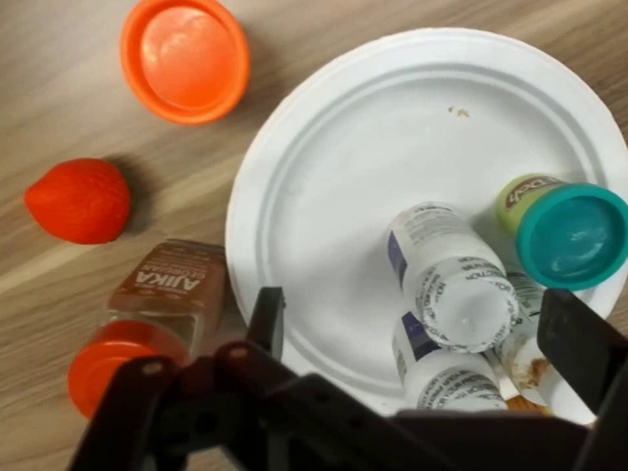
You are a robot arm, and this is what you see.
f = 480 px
Suppose the left side of the image were blacked out. Would the orange plushie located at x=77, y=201 be hidden? yes
Say the orange plushie is blown leftward. Does it drift toward the edge or the middle of the image? the edge
